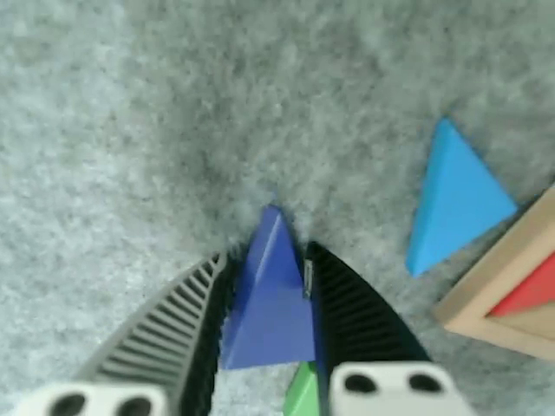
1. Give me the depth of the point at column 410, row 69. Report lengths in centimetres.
9.1 cm
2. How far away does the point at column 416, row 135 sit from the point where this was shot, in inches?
4.0 in
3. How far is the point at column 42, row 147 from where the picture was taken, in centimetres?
9.2 cm
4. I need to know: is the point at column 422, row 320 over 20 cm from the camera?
no
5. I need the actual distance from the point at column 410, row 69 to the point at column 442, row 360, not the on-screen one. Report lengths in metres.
0.120 m
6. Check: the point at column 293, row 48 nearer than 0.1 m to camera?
yes
